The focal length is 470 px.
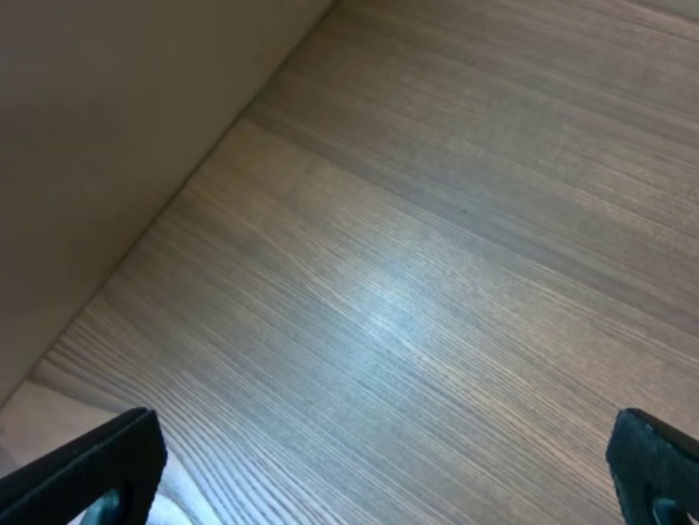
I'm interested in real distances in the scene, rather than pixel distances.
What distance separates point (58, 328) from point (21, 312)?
0.147ft

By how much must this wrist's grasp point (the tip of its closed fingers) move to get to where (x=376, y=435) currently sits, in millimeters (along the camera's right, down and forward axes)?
(13, 96, 259)

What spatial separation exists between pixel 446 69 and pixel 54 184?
1.136ft

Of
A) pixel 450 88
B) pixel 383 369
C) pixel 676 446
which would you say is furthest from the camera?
pixel 450 88

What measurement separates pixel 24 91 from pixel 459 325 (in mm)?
345

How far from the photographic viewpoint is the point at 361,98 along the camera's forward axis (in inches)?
18.01

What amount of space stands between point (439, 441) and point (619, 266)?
0.189 metres

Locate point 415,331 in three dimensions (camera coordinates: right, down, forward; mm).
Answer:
(53, 54, 370)

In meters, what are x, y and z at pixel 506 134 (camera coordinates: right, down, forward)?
(0.137, -0.111, 0.402)

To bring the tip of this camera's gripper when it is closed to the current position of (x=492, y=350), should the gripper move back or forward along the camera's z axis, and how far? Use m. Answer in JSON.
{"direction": "forward", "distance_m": 0.253}

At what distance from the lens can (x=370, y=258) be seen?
0.401 meters

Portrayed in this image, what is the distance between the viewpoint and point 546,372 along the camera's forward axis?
1.090ft

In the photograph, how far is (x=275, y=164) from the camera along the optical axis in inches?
18.13

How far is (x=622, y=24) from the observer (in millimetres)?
404

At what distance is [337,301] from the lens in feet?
1.303

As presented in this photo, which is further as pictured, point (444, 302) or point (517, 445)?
point (444, 302)

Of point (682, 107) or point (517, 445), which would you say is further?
point (682, 107)

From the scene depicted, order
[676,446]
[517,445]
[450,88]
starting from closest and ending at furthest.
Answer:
[676,446] → [517,445] → [450,88]

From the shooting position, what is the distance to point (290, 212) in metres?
0.439

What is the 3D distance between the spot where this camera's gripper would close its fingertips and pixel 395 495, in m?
0.277

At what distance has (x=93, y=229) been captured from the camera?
43.1 centimetres

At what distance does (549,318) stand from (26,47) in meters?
0.402

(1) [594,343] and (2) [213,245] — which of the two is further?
(2) [213,245]

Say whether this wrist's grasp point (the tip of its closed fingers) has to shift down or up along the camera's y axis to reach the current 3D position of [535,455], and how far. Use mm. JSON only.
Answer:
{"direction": "down", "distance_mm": 101}

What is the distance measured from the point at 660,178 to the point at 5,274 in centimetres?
52.0

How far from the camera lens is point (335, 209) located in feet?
1.399

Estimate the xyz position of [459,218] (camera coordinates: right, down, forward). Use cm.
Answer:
(9.3, -3.7, 39.0)
